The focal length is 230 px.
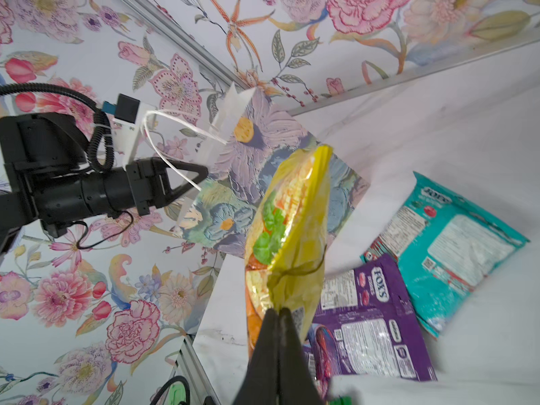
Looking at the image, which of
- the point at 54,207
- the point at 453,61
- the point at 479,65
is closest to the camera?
the point at 54,207

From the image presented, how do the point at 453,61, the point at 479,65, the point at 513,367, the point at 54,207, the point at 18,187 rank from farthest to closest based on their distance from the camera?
1. the point at 453,61
2. the point at 479,65
3. the point at 54,207
4. the point at 18,187
5. the point at 513,367

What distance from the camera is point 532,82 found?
11.03 inches

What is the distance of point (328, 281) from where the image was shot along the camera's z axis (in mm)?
372

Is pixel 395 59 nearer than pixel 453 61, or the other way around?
pixel 453 61

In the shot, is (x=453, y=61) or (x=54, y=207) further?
(x=453, y=61)

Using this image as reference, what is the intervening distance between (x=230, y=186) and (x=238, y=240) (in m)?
0.08

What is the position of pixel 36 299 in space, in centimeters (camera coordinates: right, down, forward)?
(-52.2, 20.3, 53.2)

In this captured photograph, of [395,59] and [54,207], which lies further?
[395,59]

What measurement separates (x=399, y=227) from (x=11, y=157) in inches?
18.96

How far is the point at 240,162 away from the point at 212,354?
1.749ft

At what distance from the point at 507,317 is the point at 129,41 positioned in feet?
2.79

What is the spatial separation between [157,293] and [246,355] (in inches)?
12.96

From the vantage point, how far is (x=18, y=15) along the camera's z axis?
461mm

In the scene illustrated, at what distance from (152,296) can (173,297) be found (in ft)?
0.19

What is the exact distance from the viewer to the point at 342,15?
16.44 inches

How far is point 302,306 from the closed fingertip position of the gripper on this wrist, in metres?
0.02

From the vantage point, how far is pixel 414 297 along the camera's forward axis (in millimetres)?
284

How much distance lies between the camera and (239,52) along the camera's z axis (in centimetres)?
61.2

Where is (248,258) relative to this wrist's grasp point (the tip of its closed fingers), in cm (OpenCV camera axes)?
(-1.0, -2.4, 0.2)

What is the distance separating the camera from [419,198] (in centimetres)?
31.8

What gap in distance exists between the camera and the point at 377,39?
0.43 meters

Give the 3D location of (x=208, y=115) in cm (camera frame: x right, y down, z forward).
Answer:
(-19.3, -25.7, 70.3)

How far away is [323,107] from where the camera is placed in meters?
0.60

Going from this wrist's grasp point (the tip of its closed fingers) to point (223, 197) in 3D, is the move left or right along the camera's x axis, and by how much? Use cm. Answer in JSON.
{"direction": "left", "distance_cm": 5.7}

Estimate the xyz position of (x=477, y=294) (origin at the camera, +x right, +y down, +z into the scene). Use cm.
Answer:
(23.7, 9.8, 25.8)

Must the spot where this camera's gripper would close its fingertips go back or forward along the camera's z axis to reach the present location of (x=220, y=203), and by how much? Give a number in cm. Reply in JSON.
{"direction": "forward", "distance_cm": 18.2}
